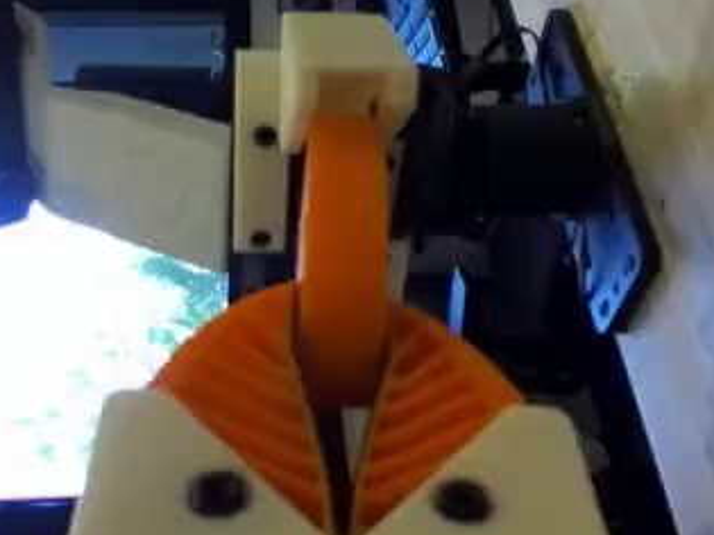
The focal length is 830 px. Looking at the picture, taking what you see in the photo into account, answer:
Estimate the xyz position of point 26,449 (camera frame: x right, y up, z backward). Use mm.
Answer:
(-993, -548, -2454)

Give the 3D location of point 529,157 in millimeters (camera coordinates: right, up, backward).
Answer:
(91, 58, -442)

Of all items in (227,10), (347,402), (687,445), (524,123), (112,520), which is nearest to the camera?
(112,520)

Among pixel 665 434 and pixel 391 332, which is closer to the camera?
pixel 391 332

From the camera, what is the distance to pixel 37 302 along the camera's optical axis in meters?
2.752

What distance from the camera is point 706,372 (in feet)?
1.185

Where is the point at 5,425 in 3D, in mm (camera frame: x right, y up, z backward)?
(-1068, -480, -2484)

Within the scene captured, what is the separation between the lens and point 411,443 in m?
0.163

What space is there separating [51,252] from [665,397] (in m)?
2.763

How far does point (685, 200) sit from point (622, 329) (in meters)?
0.090

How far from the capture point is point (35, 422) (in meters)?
2.512

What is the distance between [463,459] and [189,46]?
3530 millimetres

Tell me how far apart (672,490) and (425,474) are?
0.280 meters

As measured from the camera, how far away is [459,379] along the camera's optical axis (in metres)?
0.171

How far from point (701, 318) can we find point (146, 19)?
347.3 centimetres

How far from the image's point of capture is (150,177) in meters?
0.320

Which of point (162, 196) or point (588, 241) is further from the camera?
point (588, 241)

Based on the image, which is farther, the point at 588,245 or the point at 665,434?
the point at 588,245

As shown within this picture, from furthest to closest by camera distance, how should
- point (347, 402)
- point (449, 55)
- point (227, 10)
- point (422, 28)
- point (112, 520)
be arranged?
1. point (227, 10)
2. point (422, 28)
3. point (449, 55)
4. point (347, 402)
5. point (112, 520)

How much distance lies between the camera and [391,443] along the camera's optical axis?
16.2 cm

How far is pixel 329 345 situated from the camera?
0.181 meters

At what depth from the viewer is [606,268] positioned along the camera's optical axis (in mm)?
436

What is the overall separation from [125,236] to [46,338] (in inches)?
99.82
